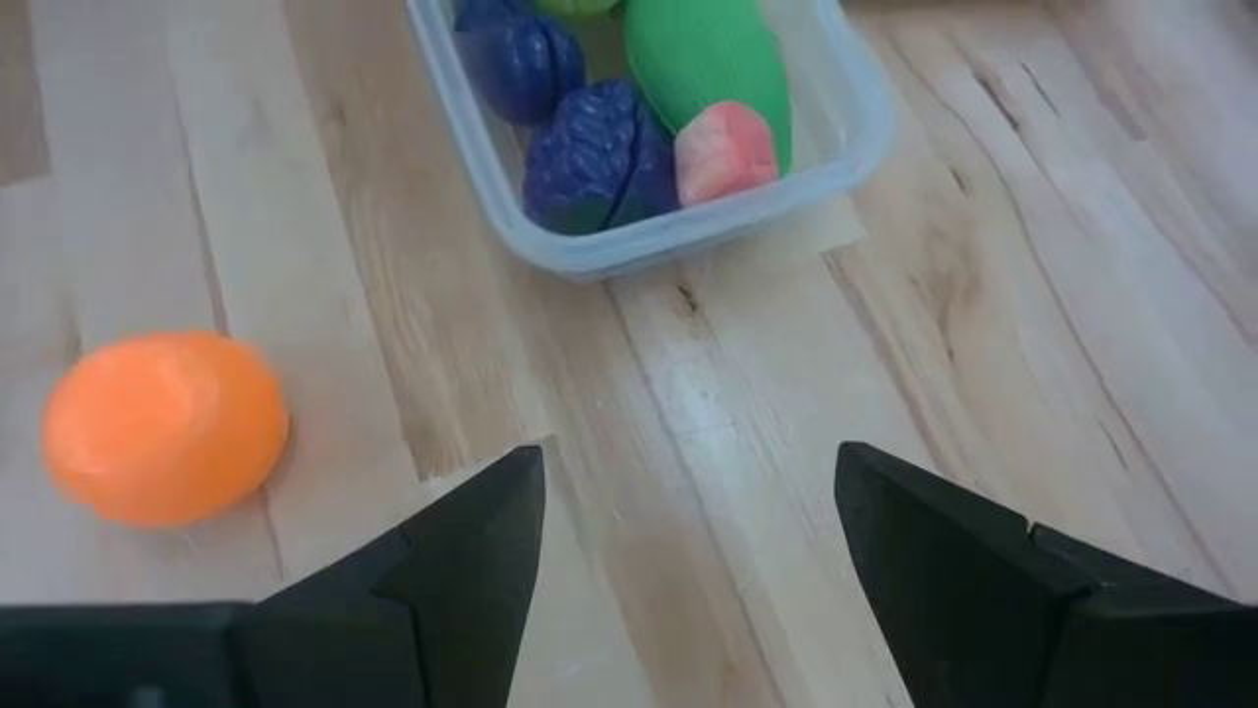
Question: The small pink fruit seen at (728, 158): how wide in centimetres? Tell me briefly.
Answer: Something like 2.7 centimeters.

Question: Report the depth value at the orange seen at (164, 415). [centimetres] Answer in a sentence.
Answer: That's 15.3 centimeters.

